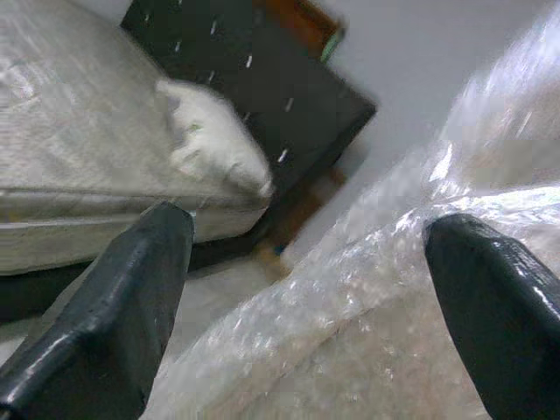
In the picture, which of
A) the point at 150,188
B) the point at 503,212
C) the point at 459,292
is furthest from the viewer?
the point at 150,188

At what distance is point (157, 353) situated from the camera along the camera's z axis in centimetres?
7.3

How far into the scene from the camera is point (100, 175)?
2.487ft

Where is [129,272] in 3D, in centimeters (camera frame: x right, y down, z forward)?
(-2.7, 1.2, 6.4)

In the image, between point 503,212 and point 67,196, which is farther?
point 67,196

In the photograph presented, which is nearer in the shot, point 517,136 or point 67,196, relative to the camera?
point 517,136

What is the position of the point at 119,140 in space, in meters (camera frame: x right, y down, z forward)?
(-0.402, -0.166, 0.890)

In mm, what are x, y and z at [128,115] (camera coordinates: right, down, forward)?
(-427, -259, 1001)

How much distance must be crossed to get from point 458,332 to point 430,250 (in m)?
0.022

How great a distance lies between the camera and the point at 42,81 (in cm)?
87.8

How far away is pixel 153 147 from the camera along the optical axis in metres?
0.953

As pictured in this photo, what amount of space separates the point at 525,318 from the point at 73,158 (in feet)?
2.741

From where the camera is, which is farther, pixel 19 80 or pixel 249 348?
pixel 19 80

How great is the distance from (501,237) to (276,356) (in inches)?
3.69

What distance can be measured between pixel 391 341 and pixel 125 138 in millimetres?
922

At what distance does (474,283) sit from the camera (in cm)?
7.8

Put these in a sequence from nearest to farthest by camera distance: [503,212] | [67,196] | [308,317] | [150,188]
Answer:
1. [503,212]
2. [308,317]
3. [67,196]
4. [150,188]

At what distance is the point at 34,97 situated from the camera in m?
0.820

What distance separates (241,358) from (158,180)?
789 mm

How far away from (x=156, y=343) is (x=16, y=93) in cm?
95.7

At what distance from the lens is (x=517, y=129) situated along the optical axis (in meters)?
0.121

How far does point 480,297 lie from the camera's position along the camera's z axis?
0.076 metres

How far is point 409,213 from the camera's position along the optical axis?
107mm
